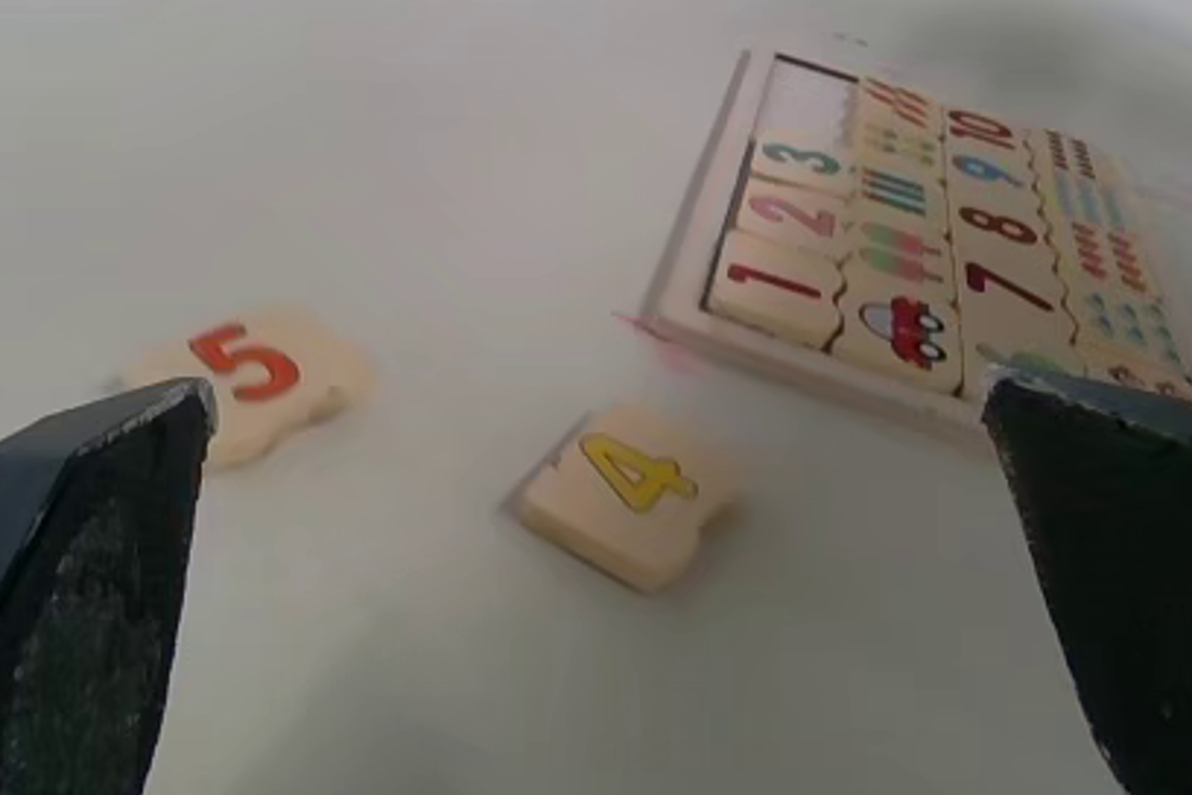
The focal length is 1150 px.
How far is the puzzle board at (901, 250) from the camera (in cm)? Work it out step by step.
Actual size ≈ 12.9 cm
Opposite edges: (694, 190), (1188, 334)
Apparent size = √((1188 - 694)² + (334 - 190)²) = 515 px
Depth = focal length · actual size / apparent size = 1150 · 12.9 / 515 = 28.8 cm
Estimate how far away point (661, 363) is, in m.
0.23
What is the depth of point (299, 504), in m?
0.17
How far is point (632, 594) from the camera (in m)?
0.17
